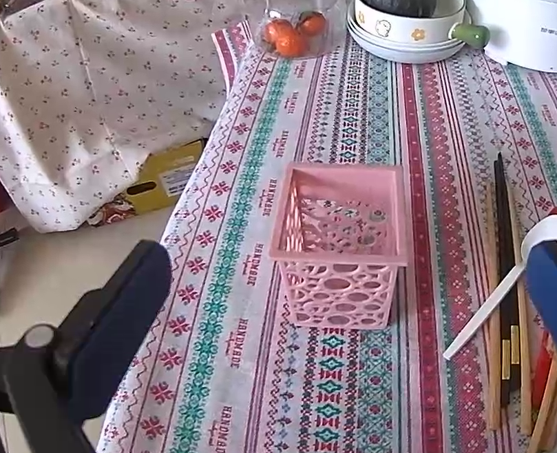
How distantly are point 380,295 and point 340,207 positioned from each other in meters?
0.07

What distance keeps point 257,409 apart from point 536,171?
0.34 m

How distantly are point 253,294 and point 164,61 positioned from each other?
493 mm

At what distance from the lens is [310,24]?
0.54 m

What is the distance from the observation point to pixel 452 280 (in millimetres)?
315

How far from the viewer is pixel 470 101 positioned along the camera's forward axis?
17.47 inches

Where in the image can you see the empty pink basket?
[340, 243]

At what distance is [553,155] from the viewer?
1.240ft

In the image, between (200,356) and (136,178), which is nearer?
(200,356)

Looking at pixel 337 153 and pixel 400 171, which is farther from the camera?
pixel 337 153

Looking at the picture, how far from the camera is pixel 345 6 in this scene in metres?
0.53

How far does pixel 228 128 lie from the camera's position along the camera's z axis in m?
0.45

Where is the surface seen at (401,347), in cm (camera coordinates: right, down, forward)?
(8.4, 9.0, 28.9)

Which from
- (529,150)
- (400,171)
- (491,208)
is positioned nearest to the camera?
(400,171)

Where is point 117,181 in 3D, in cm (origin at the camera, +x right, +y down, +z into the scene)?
(-26.8, -6.2, 66.8)

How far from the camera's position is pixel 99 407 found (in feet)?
0.26

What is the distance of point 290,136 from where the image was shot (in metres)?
0.43

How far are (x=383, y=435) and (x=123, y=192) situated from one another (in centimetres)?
63.7
